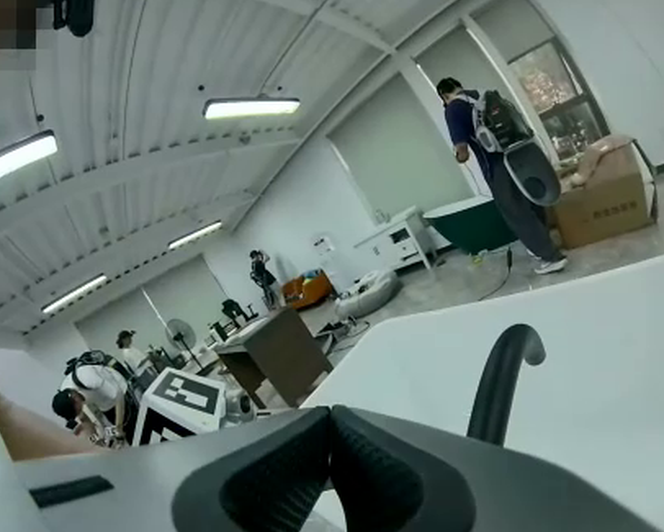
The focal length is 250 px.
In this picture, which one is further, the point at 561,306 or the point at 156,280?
the point at 156,280

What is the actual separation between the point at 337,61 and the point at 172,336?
17.510ft

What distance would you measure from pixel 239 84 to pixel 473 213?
9.264 feet

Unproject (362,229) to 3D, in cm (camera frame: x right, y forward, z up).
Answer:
(51.1, 418.9, 61.5)

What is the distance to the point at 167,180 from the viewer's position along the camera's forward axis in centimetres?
302.0

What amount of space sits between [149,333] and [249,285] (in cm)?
233.2

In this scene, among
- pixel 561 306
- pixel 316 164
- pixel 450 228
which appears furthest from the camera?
pixel 316 164

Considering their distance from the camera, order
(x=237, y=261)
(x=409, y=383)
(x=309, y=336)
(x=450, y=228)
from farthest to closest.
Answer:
(x=237, y=261) > (x=450, y=228) > (x=309, y=336) > (x=409, y=383)

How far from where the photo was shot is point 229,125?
9.226 ft

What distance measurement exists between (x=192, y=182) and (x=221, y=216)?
1.385 m

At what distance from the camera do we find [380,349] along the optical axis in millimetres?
964

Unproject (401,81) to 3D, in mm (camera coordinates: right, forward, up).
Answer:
(917, 2916, 2517)

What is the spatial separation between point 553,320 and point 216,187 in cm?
479.5

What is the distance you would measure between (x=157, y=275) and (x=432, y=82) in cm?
566.9

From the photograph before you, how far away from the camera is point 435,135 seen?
2989 millimetres

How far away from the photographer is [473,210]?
244.1cm

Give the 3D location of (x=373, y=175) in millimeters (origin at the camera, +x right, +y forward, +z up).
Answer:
(641, 3752, 1405)

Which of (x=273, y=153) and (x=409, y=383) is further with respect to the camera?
(x=273, y=153)

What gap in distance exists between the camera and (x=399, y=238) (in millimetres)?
3314

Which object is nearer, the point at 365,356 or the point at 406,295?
the point at 365,356

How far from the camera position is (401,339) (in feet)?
3.094

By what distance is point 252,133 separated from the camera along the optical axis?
3287mm

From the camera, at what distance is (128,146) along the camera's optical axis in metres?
1.983
